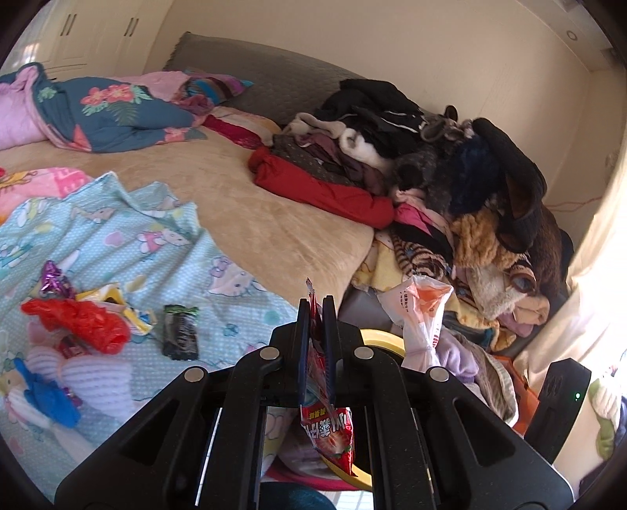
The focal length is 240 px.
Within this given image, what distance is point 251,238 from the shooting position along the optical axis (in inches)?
19.98

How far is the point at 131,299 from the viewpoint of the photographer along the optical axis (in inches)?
10.19

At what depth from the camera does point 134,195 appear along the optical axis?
1.424ft

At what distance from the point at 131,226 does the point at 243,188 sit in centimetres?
40.3

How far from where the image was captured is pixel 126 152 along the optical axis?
568 millimetres

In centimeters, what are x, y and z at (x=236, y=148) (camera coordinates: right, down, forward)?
(-34.5, -45.7, 98.1)

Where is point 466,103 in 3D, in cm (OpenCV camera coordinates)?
(100.8, -96.2, 112.9)

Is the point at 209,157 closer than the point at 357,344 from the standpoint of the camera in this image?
No

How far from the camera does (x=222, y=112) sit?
46.94 inches

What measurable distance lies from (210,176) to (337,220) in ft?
1.38

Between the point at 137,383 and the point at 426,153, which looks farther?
the point at 426,153

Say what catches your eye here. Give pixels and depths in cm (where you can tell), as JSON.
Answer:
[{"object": "light-blue blanket", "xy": [118, 235], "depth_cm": 30.2}, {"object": "purple foil wrapper", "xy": [53, 277]}, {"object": "black wrapper", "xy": [180, 332], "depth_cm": 24.6}, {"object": "floral quilt", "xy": [110, 114]}, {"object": "red plastic bag", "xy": [84, 324]}, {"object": "red snack wrapper", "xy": [327, 432], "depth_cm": 9.4}]

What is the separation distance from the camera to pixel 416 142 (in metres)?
0.80

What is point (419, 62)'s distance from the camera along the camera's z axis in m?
1.11

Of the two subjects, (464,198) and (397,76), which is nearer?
(464,198)

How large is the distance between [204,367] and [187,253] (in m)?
0.19

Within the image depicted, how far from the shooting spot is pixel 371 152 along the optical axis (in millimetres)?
847

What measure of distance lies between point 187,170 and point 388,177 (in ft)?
2.38
